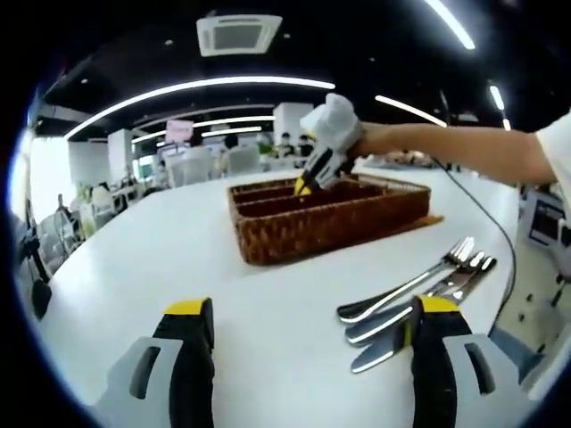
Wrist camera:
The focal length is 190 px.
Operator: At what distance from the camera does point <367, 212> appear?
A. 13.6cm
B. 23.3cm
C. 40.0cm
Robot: B. 23.3cm
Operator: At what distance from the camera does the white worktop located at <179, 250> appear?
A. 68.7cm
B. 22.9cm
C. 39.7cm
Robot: B. 22.9cm
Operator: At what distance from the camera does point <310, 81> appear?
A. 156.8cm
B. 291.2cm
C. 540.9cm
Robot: B. 291.2cm
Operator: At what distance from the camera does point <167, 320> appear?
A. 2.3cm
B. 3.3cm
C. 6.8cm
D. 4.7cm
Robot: C. 6.8cm
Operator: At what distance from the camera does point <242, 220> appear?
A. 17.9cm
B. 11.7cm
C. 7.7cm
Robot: A. 17.9cm
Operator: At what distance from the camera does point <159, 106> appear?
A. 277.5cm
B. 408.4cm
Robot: A. 277.5cm
